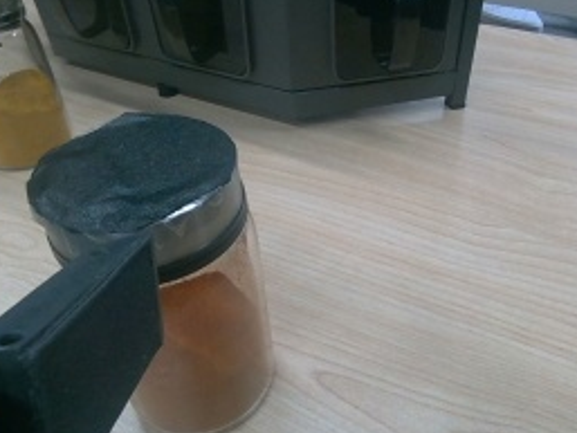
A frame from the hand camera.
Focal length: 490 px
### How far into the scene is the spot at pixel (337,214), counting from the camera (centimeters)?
26.0 centimeters

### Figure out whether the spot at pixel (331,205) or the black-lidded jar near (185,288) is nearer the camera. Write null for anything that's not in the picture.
the black-lidded jar near (185,288)

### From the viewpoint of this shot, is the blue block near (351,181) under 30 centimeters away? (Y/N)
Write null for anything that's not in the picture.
null

